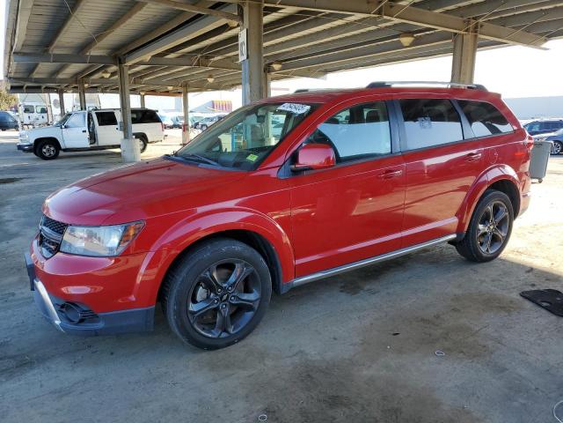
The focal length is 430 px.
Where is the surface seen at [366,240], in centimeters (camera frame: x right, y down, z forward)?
(73, 24, 369)

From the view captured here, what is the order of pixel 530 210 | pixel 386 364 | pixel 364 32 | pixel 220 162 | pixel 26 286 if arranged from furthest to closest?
pixel 364 32
pixel 530 210
pixel 26 286
pixel 220 162
pixel 386 364

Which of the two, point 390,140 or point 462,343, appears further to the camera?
point 390,140

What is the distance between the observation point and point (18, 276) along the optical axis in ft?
15.1

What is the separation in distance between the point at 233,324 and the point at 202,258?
637mm

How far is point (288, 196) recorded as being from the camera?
3182 millimetres

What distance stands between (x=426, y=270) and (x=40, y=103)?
161ft

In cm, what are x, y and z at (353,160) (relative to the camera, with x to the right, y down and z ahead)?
(59, -41, 353)

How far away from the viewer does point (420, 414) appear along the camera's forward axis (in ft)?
8.04

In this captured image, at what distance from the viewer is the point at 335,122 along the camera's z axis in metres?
3.53

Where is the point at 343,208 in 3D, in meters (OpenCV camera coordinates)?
(0.50, -0.02, 3.46)

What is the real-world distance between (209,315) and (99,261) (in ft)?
2.89

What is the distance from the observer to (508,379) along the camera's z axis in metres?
2.75

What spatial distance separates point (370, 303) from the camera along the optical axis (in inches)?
151

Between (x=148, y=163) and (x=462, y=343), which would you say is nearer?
(x=462, y=343)

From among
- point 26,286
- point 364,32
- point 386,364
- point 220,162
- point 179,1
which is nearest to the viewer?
point 386,364

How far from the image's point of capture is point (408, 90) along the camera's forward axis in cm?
404

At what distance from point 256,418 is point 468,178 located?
309cm

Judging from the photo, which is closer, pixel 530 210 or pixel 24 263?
pixel 24 263

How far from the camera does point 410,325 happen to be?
345 centimetres

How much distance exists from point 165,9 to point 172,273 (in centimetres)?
906

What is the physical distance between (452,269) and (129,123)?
14.9 meters

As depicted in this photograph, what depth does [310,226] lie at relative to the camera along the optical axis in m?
3.32
